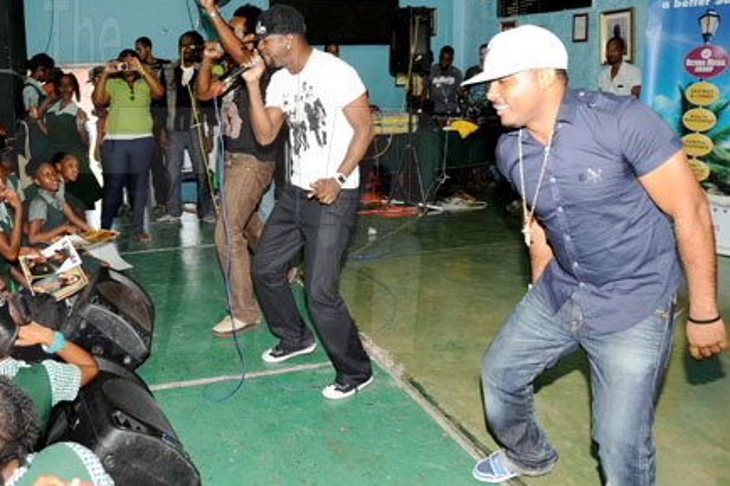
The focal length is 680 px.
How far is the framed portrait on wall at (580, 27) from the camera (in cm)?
867.2
